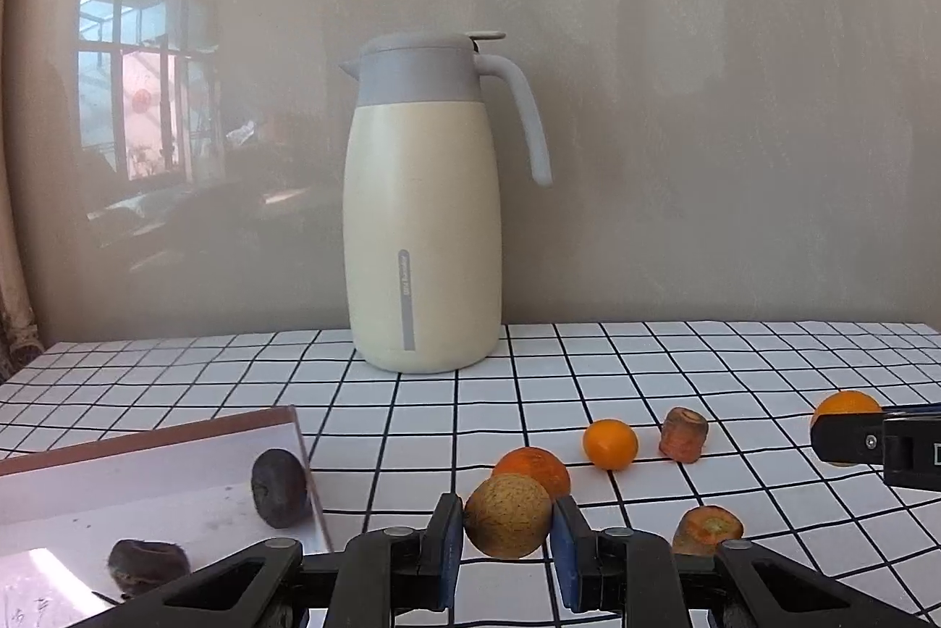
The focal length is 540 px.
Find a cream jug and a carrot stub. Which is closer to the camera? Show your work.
Cream jug: at (426, 219), depth ≈ 38.6 cm
Carrot stub: at (682, 434), depth ≈ 32.4 cm
Depths: 32.4 < 38.6
Answer: carrot stub
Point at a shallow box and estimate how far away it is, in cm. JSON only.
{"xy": [147, 438], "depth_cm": 26.7}
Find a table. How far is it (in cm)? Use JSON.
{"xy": [762, 355], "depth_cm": 48.1}
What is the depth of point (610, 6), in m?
0.434
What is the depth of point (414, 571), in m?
0.097
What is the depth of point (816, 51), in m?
0.450
